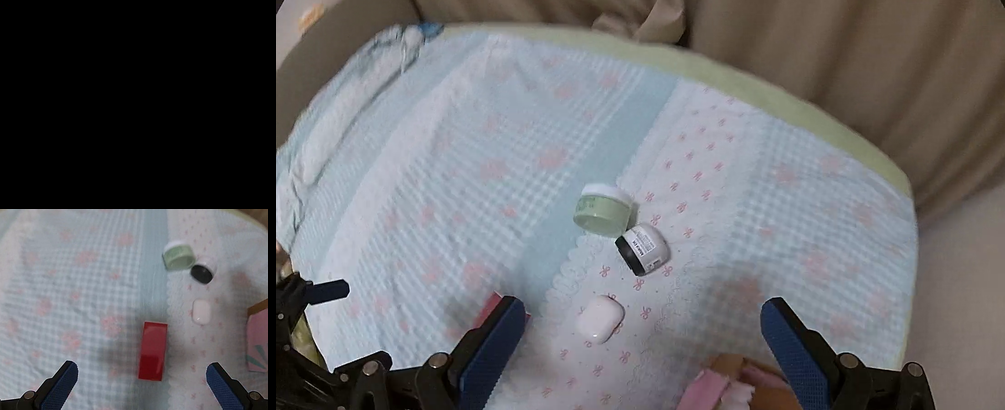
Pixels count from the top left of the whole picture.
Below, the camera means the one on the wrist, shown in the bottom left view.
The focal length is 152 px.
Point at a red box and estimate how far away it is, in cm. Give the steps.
Location: (152, 350)
Endpoints: (149, 380), (155, 322)
Apparent size = √((155 − 149)² + (380 − 322)²) = 58 px
Actual size ≈ 10.9 cm
Depth = focal length × actual size / apparent size = 152 × 10.9 / 58 = 28.6 cm
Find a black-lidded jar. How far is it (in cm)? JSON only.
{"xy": [202, 272], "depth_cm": 33.2}
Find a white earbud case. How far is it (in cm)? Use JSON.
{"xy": [201, 314], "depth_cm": 34.5}
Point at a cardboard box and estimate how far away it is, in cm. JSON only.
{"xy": [264, 341], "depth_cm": 27.9}
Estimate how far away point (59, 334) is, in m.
0.291
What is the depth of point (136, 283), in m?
0.341
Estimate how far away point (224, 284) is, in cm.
37.8
